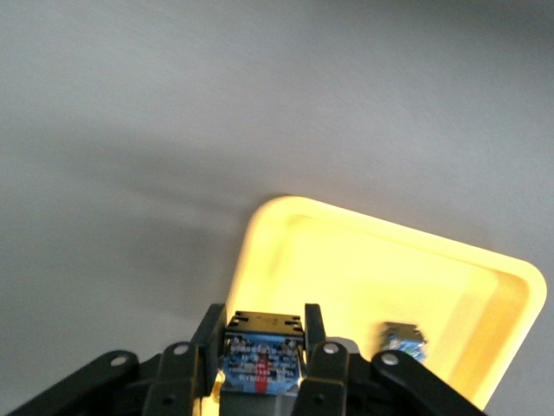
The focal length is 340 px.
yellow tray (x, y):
(364, 259)
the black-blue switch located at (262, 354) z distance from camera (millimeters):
139
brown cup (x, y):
Not in view.
